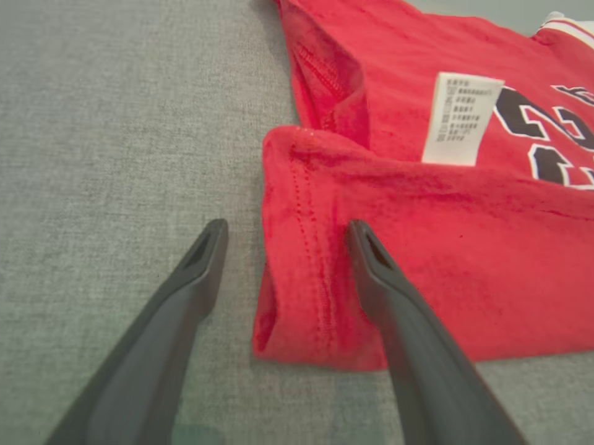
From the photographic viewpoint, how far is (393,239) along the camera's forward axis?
0.115 metres

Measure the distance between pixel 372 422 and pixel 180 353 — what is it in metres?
0.061

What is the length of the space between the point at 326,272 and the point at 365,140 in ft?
0.206

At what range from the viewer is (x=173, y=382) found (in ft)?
0.215

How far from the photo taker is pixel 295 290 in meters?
0.095

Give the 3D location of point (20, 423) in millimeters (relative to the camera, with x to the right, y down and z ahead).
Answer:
(-70, 52, 70)

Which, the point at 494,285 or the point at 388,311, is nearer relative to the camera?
the point at 388,311

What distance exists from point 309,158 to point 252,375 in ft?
0.251

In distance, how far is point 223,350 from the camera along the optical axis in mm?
90

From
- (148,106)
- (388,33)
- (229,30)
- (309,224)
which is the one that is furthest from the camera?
(388,33)

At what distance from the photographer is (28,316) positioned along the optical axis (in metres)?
0.081

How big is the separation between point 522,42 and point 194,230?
316 millimetres

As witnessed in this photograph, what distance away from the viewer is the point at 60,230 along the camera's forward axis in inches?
3.70

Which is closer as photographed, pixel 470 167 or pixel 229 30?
pixel 470 167

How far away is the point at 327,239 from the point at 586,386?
0.111 metres

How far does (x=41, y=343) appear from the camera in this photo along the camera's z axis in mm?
79

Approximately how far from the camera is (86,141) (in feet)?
0.369

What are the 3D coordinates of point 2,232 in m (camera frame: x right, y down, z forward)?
(-0.095, 0.004, 0.089)

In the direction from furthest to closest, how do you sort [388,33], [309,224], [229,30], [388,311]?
1. [388,33]
2. [229,30]
3. [309,224]
4. [388,311]

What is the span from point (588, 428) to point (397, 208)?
0.101 m

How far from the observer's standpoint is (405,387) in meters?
0.067

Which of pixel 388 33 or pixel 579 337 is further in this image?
pixel 388 33

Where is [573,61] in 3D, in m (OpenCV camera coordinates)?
(0.237, -0.138, 0.257)
